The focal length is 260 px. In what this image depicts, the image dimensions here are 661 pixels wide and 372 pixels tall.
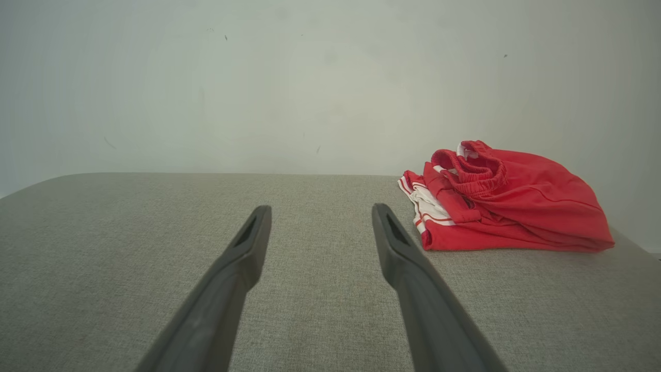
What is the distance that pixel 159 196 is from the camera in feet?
1.230

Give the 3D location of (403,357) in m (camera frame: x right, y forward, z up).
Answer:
(0.052, 0.175, -0.120)

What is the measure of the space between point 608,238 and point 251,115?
592 mm

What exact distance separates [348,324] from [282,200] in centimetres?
19.9

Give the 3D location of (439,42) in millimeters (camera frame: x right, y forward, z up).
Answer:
(207, 470, 269)

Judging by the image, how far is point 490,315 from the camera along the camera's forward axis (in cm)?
19.8

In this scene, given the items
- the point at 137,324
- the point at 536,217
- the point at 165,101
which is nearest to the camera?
the point at 137,324

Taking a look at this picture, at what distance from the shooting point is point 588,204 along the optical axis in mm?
248

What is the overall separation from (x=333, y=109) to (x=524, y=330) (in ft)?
1.539

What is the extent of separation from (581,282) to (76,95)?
97.0 centimetres

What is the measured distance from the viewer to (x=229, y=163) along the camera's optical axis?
24.54 inches

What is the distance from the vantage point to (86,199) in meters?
0.371

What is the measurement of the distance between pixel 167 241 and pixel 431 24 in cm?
54.3

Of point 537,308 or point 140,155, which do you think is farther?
point 140,155

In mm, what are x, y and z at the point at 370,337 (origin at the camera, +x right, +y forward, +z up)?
(31, 187, -112)

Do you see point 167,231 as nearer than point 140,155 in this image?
Yes

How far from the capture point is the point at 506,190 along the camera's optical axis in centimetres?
26.3

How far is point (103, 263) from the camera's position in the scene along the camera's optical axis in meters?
0.251

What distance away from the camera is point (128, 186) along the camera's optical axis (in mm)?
412

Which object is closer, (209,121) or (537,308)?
(537,308)

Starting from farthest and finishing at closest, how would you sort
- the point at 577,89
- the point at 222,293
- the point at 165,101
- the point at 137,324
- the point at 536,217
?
the point at 165,101 > the point at 577,89 > the point at 536,217 > the point at 137,324 > the point at 222,293

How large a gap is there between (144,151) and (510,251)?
76.7 cm

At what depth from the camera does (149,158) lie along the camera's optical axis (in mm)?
641
